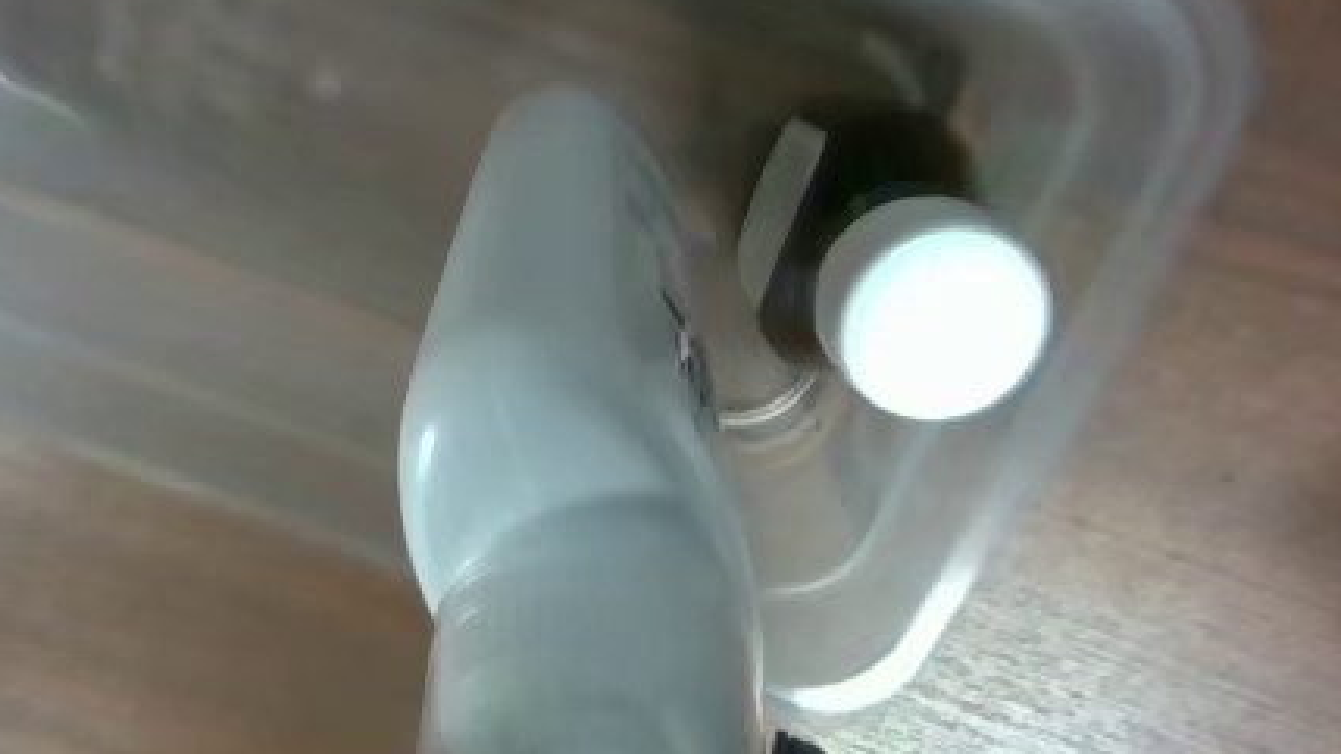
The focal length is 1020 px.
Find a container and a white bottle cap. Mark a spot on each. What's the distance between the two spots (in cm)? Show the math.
Container: at (45, 129), depth ~ 27.1 cm
White bottle cap: at (933, 286), depth ~ 14.0 cm
Difference in the image plane ~ 19.6 cm
Depth difference = 27.1 - 14.0 = 13.1 cm
Total distance = sqrt(difference in the image plane**2 + depth difference**2) = sqrt(19.6**2 + 13.1**2) = 23.6 cm
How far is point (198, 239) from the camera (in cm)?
27.6
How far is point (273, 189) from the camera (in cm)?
26.8
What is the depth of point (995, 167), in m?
0.242
